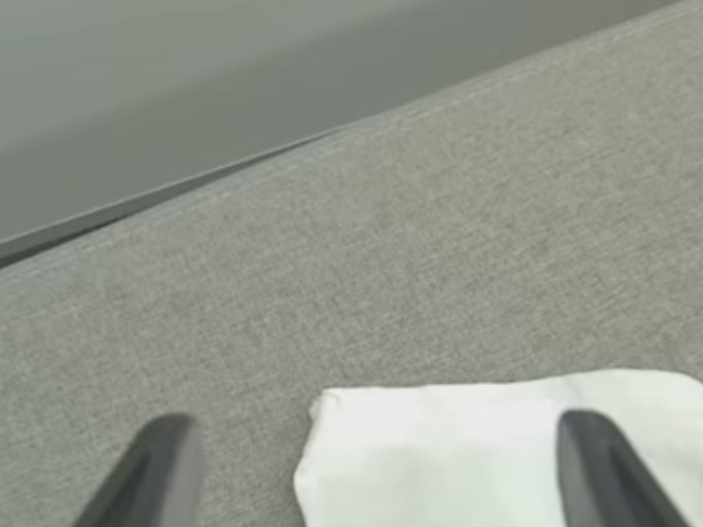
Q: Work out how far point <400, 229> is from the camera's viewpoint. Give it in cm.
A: Roughly 29.5 cm
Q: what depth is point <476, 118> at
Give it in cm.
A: Roughly 32.6 cm
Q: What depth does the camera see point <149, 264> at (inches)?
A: Roughly 11.5 in
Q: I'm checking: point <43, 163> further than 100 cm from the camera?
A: No
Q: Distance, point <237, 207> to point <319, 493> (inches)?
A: Roughly 4.4 in
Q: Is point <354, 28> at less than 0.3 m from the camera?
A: No
